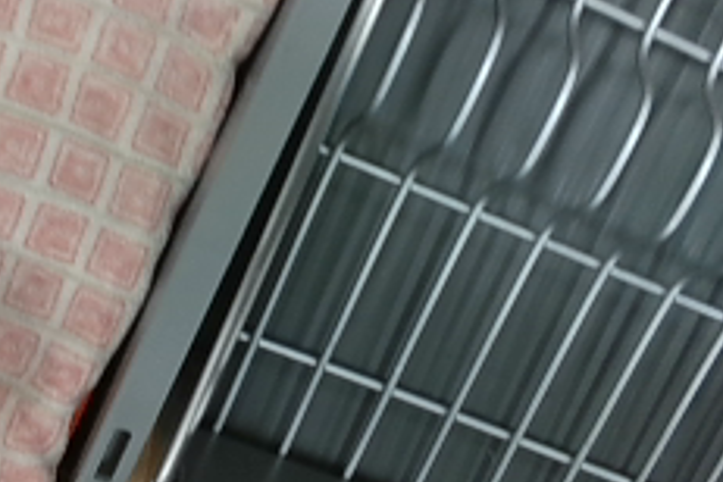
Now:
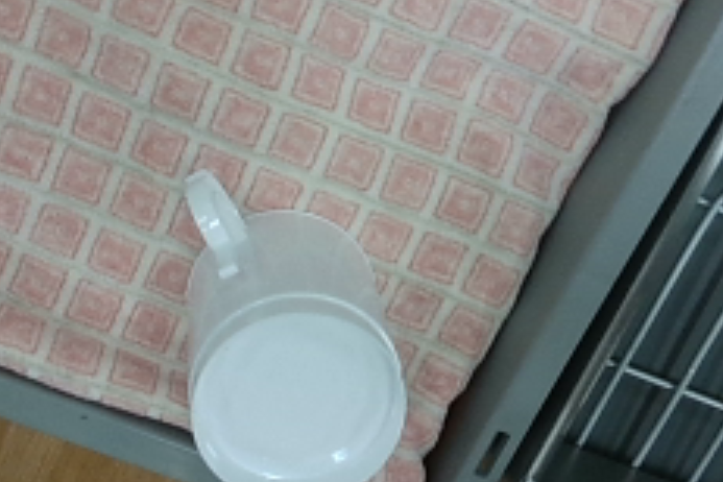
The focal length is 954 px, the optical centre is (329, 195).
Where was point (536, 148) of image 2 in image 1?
[163, 108]
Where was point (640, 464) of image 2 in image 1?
[351, 476]
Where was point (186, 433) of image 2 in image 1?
out of view
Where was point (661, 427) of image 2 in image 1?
[376, 434]
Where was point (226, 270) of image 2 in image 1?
out of view
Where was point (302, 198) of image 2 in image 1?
out of view
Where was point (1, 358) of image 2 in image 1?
out of view
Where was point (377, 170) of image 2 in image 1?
out of view
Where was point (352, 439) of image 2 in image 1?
out of view
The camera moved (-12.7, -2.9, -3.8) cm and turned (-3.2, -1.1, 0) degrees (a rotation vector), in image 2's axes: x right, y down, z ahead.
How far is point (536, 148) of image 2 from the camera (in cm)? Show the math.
In image 1: (163, 108)
Lens distortion: small
Without the rotation = (163, 108) rotated by (3.2, 1.1, 0) degrees = (181, 54)
Disparity in x = 181 - 536 = -355 px
Pixels from centre = 181 - 329 = -148 px
Depth = (focal length × move right - pixels from centre × move ahead) / disparity = (954 × (-12.7) - (-148) × (-3.8)) / (-355) = (-12115.8 - 562.4) / (-355) = -12678.2 / (-355) = 35.7 cm
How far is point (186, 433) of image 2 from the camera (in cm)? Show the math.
In image 1: out of view, so can't triangulate
Estimated depth ≈ 35.6 cm
